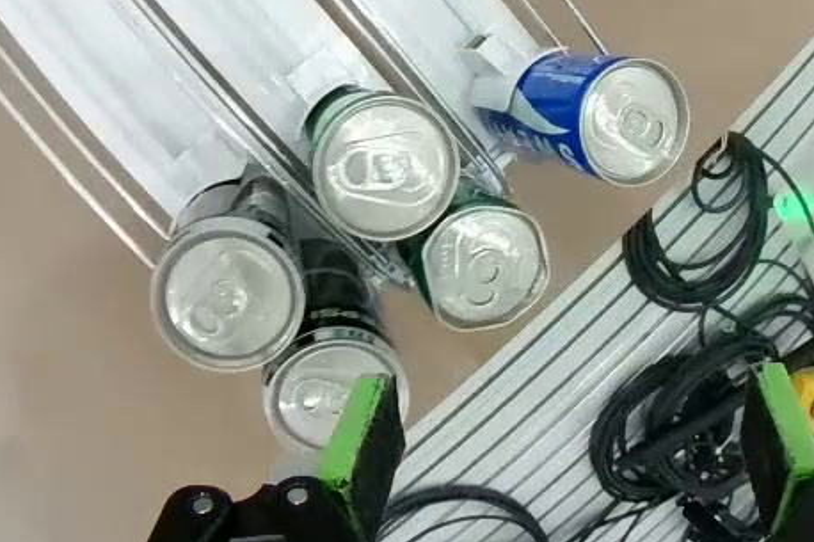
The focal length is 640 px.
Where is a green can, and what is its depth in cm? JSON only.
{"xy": [480, 263], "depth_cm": 23.9}
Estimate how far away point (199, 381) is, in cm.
35.7
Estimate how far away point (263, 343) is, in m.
0.21
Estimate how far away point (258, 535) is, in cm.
9.0
